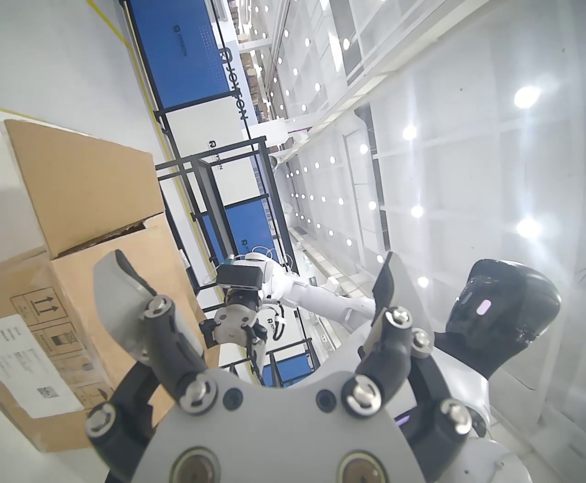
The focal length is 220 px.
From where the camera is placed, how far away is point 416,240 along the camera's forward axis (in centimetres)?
456.5

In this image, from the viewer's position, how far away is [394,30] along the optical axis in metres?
3.525

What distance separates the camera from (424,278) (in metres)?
4.594

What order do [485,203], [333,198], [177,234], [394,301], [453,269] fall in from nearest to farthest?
[394,301]
[177,234]
[485,203]
[453,269]
[333,198]

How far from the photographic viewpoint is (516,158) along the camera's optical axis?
276.6 centimetres

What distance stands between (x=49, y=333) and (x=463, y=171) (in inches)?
186.99

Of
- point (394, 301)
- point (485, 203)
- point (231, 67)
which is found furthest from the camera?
point (485, 203)

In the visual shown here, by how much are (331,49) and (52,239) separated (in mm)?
6586

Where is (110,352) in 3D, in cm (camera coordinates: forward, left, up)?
(22.0, 17.8, -11.2)

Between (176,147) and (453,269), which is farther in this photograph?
(453,269)

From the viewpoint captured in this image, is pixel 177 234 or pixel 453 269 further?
pixel 453 269

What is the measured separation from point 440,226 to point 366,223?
1.975 m

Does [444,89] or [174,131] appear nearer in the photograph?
[174,131]

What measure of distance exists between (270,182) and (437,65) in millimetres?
4356

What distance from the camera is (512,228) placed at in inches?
119.05

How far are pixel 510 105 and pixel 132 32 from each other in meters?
5.024

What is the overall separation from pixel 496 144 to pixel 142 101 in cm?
474.4

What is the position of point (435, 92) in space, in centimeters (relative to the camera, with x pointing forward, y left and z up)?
(348.4, -260.9, 258.2)

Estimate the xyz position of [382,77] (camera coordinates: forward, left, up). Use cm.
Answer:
(423.6, -206.4, 338.8)

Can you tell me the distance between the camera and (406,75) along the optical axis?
3849mm

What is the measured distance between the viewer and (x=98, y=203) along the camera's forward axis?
0.251m

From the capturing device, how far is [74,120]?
4.249 ft

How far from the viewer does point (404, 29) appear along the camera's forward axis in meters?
3.407
